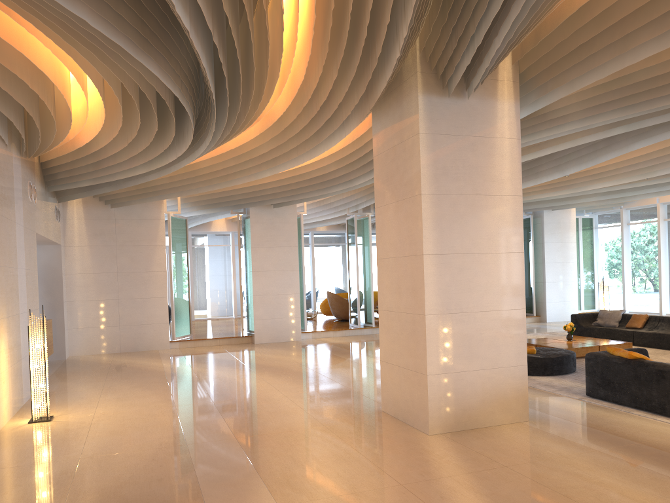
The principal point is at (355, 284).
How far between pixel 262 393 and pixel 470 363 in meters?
3.54

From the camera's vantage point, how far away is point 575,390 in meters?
7.91

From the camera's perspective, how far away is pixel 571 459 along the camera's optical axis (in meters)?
5.12

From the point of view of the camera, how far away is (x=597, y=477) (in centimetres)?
465

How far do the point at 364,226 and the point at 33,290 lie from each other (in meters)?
9.31

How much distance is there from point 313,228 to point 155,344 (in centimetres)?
989

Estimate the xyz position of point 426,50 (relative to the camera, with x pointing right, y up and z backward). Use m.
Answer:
(0.73, 2.38, -5.90)

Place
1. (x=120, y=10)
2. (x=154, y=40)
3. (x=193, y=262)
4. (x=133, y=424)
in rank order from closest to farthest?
(x=120, y=10) < (x=154, y=40) < (x=133, y=424) < (x=193, y=262)

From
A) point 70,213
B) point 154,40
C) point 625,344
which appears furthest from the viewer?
point 70,213

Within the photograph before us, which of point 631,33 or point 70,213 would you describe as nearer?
point 631,33

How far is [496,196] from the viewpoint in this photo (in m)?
6.30

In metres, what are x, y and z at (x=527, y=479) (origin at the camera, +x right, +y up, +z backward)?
(1.38, -1.56, -4.66)

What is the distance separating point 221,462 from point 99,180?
7.07 metres

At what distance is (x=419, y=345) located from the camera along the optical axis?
6.14 meters

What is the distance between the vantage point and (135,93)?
22.0 feet

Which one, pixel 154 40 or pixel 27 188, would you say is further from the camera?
pixel 27 188

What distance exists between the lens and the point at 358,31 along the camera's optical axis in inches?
208

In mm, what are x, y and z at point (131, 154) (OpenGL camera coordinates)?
(-3501, 2039, -9100)

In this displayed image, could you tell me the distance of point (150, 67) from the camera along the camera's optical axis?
4.97 meters

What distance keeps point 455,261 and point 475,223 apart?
48 cm

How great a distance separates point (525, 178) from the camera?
41.4 feet

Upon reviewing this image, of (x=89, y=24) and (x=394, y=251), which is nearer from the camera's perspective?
(x=89, y=24)

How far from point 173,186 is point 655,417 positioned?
388 inches
